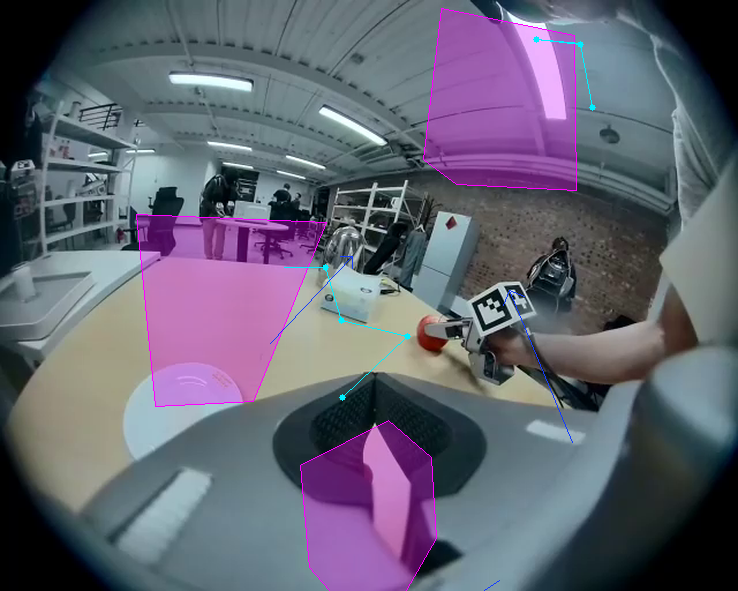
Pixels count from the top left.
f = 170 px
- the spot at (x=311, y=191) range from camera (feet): 16.3
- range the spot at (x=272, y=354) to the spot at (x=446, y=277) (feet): 7.8
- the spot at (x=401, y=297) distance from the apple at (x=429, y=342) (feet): 1.1
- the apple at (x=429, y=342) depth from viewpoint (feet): 1.2
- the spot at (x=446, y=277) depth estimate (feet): 7.5
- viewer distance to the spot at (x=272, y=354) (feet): 0.8
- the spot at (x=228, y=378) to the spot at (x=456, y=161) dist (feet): 11.1
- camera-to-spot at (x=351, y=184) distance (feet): 16.4
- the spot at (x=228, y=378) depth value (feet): 0.6
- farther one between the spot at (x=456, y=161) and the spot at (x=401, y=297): spot at (x=456, y=161)
